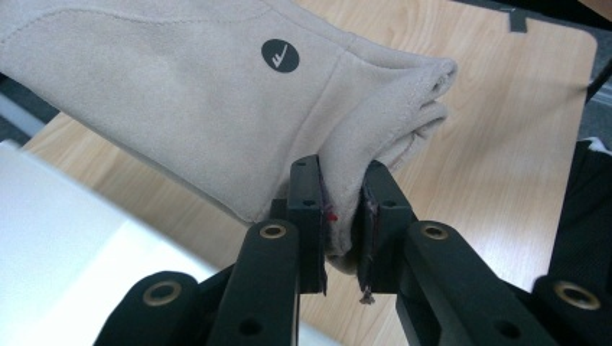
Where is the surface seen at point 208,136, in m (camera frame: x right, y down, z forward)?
(-0.034, -0.013, 0.111)

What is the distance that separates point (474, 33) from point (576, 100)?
150 mm

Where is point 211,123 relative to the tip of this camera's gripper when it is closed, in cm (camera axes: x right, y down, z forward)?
(-4.4, -2.6, 0.1)

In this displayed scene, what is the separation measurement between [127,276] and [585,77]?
0.558 meters

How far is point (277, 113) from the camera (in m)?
0.126

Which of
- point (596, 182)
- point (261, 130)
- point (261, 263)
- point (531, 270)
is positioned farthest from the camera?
point (596, 182)

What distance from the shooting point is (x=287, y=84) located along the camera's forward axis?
0.138 metres

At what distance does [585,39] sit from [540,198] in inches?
9.77

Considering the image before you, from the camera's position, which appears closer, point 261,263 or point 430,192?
point 261,263

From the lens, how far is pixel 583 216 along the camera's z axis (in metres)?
0.350

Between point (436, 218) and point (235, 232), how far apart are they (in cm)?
20.4

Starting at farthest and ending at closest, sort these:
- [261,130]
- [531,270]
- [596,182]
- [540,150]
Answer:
[596,182] > [540,150] > [531,270] > [261,130]

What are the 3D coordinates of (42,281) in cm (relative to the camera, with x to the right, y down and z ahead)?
(-23.7, 9.8, 28.0)

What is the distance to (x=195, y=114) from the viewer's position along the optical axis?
0.114 metres

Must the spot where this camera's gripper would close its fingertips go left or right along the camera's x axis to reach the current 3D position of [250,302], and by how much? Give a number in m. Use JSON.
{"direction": "left", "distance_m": 0.019}

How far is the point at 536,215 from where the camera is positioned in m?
0.303

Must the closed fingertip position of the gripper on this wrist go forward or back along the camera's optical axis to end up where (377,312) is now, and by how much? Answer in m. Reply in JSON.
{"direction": "forward", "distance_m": 0.162}

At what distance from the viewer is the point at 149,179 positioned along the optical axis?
366mm

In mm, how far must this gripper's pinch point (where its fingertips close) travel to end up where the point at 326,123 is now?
30

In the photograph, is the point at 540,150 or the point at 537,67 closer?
the point at 540,150

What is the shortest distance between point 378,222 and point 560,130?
382 mm

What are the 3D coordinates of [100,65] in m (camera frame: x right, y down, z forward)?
(-0.074, -0.039, 0.111)

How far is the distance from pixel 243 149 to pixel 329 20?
42.2 cm

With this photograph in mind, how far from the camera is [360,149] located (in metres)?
0.099

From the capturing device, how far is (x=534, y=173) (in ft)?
1.061

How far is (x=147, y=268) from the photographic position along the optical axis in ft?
1.008

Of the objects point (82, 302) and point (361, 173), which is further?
point (82, 302)
